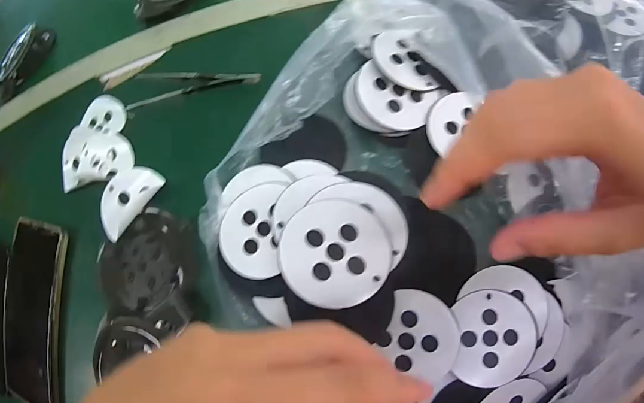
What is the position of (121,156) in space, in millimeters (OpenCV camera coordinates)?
(-174, -35, 280)

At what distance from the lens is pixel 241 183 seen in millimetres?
256

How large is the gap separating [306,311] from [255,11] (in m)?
0.275

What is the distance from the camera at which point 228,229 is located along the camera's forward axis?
0.779 feet

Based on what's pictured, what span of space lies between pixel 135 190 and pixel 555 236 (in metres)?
0.277

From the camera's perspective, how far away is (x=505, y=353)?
0.193 meters

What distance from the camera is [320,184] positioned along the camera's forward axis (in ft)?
0.757

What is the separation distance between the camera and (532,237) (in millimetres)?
122

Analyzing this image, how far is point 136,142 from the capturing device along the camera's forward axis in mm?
285

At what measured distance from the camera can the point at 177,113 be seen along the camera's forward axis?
0.942 ft

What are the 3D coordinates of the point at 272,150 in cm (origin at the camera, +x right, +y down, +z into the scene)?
(-3.7, -3.7, 26.9)

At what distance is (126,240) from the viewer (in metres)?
0.253

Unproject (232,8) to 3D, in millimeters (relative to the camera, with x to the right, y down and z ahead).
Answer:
(-96, -185, 321)

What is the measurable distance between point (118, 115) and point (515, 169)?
1.099 ft

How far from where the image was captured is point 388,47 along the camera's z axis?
0.850 ft
